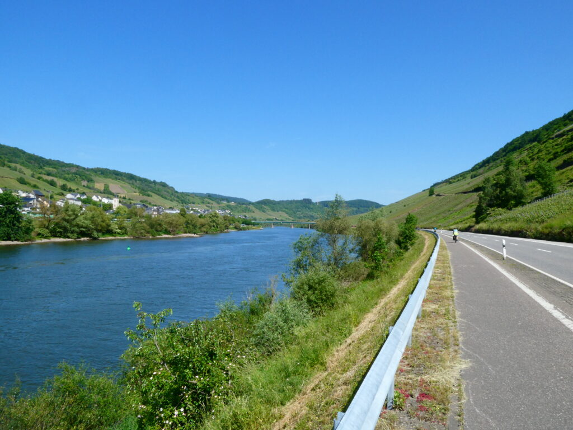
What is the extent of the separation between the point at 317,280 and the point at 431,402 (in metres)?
15.2

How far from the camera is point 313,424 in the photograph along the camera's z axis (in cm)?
352

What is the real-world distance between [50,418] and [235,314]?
885 cm

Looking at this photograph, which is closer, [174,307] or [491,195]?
[174,307]

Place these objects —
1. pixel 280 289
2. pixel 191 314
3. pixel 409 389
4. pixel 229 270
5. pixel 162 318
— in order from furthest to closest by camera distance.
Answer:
pixel 229 270 > pixel 280 289 > pixel 191 314 > pixel 162 318 > pixel 409 389

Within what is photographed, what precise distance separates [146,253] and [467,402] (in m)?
59.1

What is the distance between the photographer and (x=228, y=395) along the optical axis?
7.50m

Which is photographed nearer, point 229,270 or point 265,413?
point 265,413

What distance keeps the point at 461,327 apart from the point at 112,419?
10.5m

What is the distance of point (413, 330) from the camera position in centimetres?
545

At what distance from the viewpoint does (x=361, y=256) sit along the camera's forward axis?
36.6 meters

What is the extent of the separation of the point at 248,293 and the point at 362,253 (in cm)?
1677

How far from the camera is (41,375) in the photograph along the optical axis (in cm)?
1427

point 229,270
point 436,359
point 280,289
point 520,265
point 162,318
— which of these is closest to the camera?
point 436,359

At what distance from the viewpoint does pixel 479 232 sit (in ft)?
149

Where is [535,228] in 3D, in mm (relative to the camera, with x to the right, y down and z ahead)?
(19658, 1037, 27719)

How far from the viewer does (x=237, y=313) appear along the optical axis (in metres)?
18.2

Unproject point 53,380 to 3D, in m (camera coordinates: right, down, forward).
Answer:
(-8.43, 5.99, 12.74)

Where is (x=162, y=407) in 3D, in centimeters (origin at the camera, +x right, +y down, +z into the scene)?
(-272, 424, 773)

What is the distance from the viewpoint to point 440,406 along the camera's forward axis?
125 inches

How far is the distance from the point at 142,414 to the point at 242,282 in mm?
23508

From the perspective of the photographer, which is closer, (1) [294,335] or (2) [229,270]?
(1) [294,335]

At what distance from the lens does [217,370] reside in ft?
26.8
